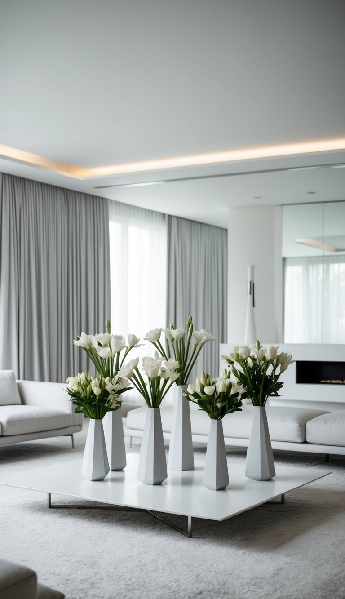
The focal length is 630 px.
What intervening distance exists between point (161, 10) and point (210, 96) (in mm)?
1381

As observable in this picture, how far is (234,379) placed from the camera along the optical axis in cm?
351

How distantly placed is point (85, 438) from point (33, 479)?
2.91 metres

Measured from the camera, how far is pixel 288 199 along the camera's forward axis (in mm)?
8055

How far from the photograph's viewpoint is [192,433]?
5.12m

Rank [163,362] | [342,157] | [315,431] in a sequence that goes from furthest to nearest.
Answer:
[342,157] → [315,431] → [163,362]

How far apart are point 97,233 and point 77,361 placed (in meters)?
1.67

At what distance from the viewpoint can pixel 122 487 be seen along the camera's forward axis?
3.24 m

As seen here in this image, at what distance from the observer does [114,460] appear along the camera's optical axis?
141 inches

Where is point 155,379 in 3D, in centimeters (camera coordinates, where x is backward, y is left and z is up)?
(-337, 9, -42)

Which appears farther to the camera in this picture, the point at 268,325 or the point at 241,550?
the point at 268,325

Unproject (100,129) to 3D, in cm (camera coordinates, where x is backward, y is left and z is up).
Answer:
(-567, 64, 152)

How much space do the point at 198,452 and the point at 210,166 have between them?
2883 mm

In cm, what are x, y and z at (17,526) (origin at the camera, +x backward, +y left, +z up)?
(-321, 78, -115)

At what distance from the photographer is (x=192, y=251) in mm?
10336

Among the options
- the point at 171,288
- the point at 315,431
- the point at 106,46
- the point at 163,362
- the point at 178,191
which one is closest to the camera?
the point at 163,362

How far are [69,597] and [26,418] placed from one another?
2.97 m

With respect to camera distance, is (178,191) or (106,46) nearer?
(106,46)

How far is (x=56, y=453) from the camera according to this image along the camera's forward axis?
17.9 ft

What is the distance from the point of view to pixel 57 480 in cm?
340

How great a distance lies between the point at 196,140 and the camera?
19.9 ft

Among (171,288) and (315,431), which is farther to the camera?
(171,288)

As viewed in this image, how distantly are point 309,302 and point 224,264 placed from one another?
3446 mm
